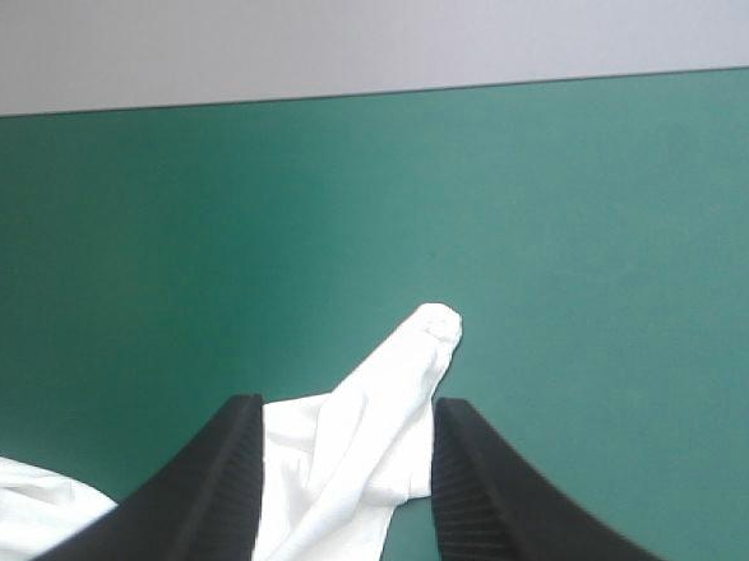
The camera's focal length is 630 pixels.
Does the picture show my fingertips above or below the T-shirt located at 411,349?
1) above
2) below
2
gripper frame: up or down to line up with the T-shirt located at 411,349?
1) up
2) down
2
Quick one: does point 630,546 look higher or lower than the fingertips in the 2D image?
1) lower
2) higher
1
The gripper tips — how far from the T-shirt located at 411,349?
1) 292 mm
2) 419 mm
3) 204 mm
1
